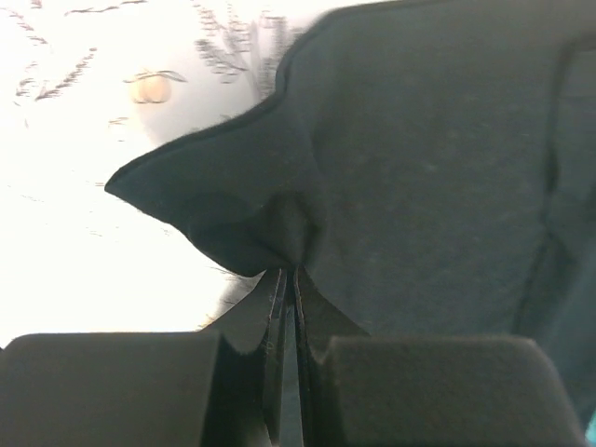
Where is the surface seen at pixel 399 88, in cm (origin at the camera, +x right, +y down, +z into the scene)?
(4.3, -5.5, 14.5)

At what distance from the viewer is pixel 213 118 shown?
0.441 ft

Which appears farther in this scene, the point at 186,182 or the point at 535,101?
the point at 535,101

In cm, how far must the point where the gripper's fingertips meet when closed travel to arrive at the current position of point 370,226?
5.5

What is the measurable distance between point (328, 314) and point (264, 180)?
0.063 metres

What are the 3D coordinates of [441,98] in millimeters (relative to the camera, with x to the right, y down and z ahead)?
(63, -53, 151)

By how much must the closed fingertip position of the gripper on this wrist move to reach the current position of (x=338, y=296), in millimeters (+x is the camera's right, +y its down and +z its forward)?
(27, 19, 46)

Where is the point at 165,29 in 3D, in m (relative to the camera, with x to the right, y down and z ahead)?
(-0.040, -0.063, 0.115)

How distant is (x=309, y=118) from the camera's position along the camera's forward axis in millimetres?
137

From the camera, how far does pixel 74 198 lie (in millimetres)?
140

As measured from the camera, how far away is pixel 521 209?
0.624 ft

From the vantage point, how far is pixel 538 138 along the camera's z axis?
167mm

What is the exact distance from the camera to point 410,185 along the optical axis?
0.570 ft

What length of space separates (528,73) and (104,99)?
16.5 centimetres

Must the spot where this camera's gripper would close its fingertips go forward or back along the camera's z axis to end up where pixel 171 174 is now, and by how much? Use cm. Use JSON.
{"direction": "back", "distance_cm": 2.1}

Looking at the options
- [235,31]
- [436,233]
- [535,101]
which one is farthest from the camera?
[436,233]

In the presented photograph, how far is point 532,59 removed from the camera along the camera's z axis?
0.480ft

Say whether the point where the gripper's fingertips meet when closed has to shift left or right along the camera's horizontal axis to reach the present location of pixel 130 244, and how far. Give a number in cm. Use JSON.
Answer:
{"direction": "left", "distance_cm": 6.7}

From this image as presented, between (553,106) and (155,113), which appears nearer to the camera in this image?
(155,113)

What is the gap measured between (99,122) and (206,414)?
0.124 meters

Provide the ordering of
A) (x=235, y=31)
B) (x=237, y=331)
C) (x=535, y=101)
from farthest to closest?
(x=535, y=101) → (x=235, y=31) → (x=237, y=331)

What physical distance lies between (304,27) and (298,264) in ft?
0.277

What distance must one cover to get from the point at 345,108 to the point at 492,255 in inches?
5.06

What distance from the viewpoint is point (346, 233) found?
0.179m

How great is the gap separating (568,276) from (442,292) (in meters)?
0.071

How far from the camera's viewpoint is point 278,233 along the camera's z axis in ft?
0.470
